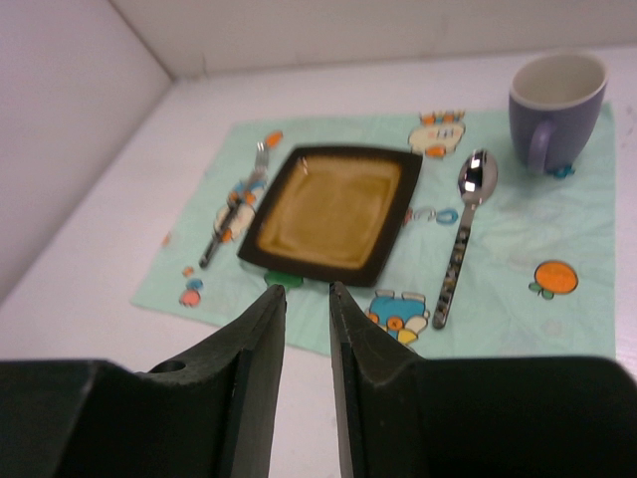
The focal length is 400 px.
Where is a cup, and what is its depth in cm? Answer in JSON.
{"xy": [555, 95], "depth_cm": 38.8}
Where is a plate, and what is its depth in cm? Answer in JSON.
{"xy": [325, 224], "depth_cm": 49.1}
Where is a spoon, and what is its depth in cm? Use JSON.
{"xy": [479, 171], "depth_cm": 43.3}
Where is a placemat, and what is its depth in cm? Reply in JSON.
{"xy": [535, 289], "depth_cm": 36.4}
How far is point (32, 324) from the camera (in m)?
0.604
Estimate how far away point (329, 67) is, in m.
0.691
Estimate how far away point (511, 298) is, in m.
0.368
